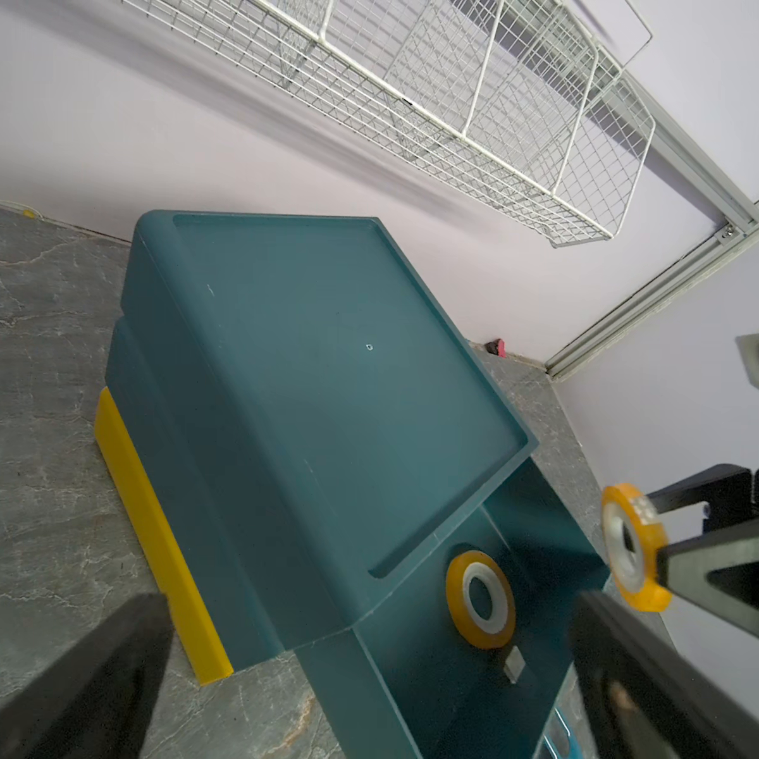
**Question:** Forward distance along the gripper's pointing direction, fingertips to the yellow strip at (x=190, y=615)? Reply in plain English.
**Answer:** The approach-axis offset between the TCP and the yellow strip at (x=190, y=615) is 12.3 cm.

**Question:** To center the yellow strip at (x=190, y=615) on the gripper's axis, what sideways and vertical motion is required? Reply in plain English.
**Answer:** To line the gripper up with the yellow strip at (x=190, y=615) in its own frame, it should move 11.5 cm to the left and 17.5 cm down.

